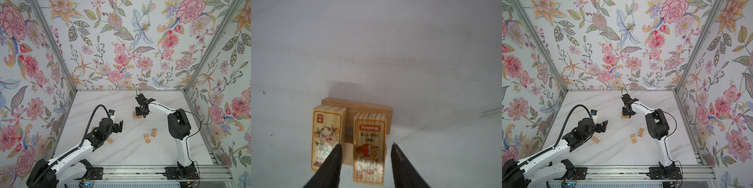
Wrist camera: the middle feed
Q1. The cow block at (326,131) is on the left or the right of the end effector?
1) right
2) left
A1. 2)

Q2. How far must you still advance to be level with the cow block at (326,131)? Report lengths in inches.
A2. 0.4 inches

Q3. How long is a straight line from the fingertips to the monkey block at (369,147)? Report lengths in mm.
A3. 5 millimeters

